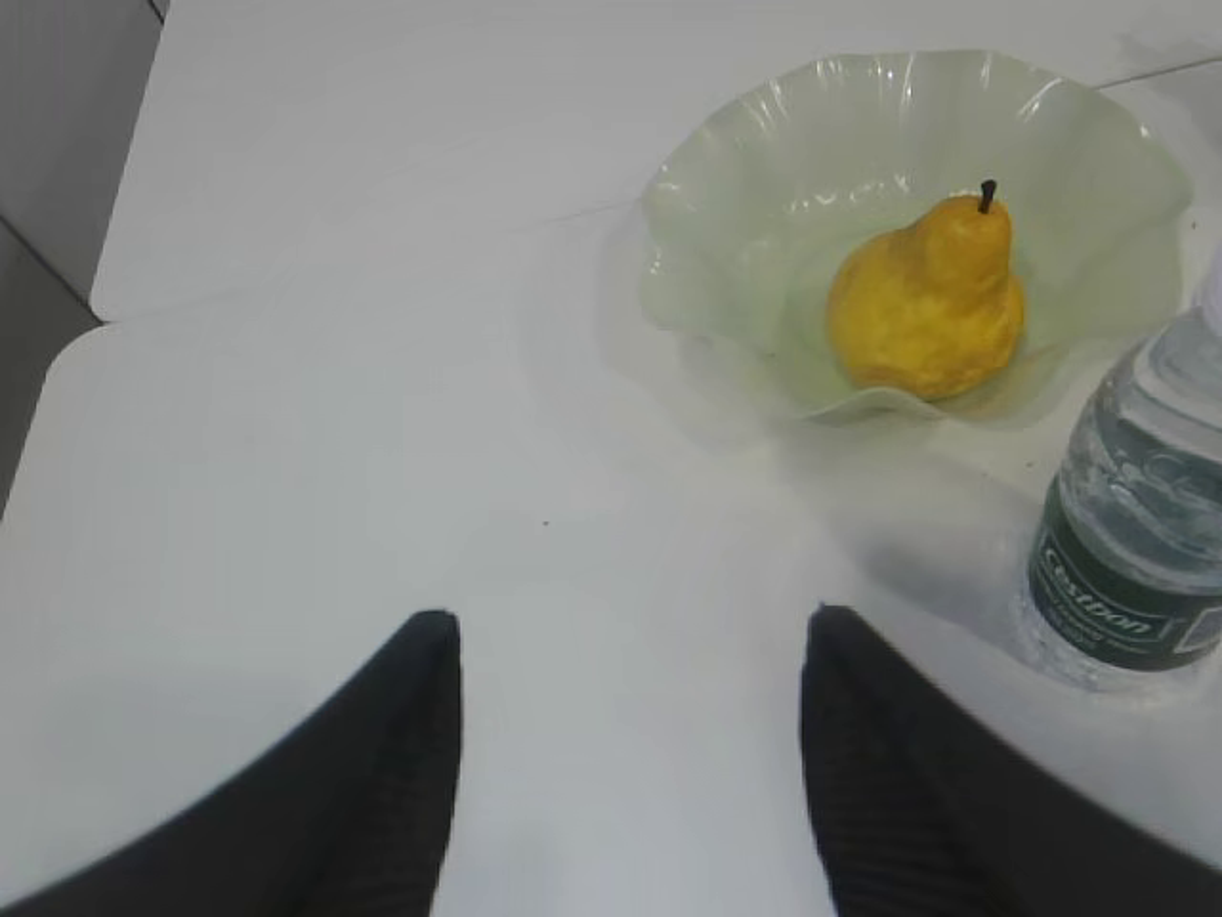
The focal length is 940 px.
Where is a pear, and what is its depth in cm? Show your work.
Pixel: (928, 308)
Edge pixels: (895, 230), (974, 387)
Size in the image = √((974 − 895)² + (387 − 230)²) = 176 px
True size ≈ 6.8 cm
Depth = focal length × true size / size in the image = 940 × 6.8 / 176 = 36.3 cm
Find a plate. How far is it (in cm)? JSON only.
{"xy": [709, 209], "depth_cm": 43.9}
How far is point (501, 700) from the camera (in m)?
0.35
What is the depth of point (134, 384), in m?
0.49
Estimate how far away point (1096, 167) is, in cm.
40.4
